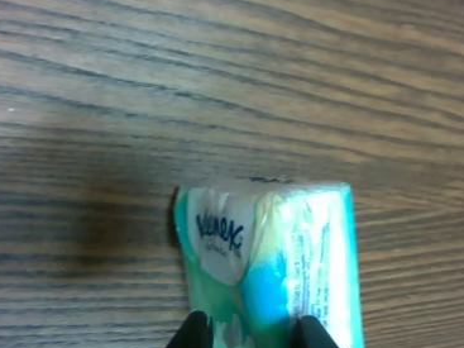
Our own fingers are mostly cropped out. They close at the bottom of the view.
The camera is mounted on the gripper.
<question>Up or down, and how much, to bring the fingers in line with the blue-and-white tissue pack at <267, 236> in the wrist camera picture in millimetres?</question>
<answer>up 25 millimetres</answer>
